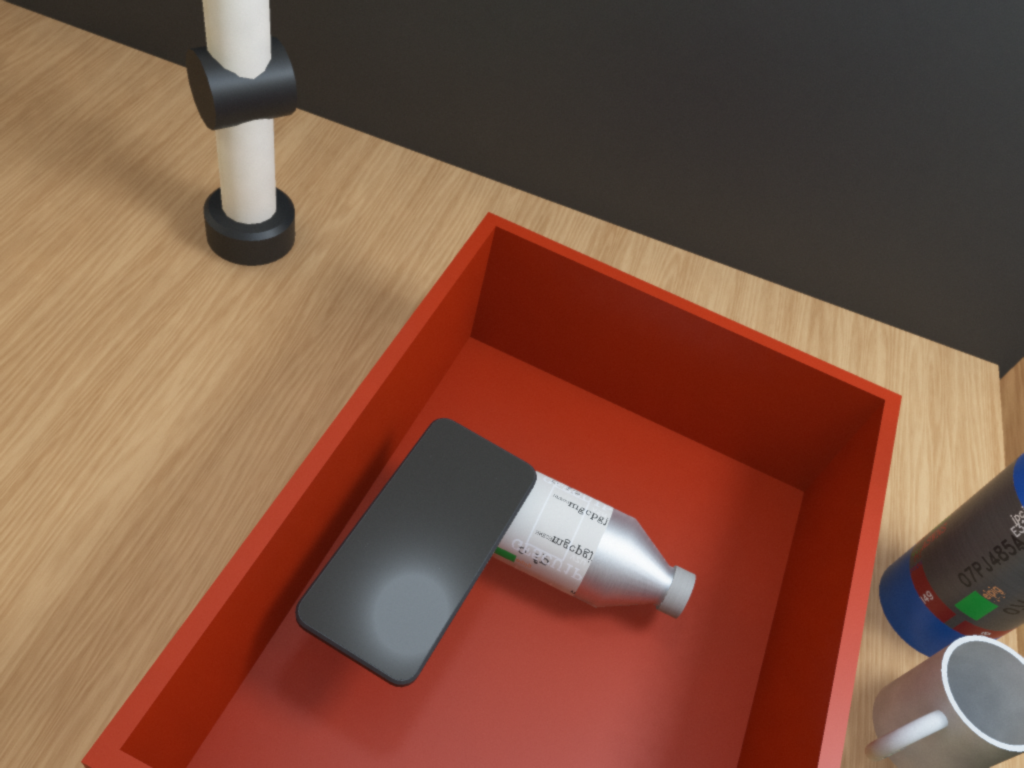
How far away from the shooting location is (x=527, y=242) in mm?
590

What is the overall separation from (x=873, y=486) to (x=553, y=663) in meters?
0.220

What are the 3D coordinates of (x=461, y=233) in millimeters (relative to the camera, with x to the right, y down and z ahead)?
(-44, -131, 756)

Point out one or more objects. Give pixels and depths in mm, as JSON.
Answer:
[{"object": "mug", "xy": [930, 701], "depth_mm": 501}]

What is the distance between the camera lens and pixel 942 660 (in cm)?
50.1

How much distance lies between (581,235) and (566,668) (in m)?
0.399

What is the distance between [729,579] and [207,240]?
47.0 centimetres

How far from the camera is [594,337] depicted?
2.058ft

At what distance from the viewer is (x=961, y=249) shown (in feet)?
2.335

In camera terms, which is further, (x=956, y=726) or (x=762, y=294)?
(x=762, y=294)

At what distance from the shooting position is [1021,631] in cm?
143.5

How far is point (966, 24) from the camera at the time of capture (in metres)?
0.589

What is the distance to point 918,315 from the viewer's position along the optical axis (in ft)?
2.531

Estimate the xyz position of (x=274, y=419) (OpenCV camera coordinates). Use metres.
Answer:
(-0.166, 0.025, 0.606)

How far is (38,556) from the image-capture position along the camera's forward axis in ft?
1.697

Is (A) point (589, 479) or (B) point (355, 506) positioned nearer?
(B) point (355, 506)

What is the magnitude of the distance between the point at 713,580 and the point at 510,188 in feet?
1.331

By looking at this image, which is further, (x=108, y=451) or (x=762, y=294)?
(x=762, y=294)
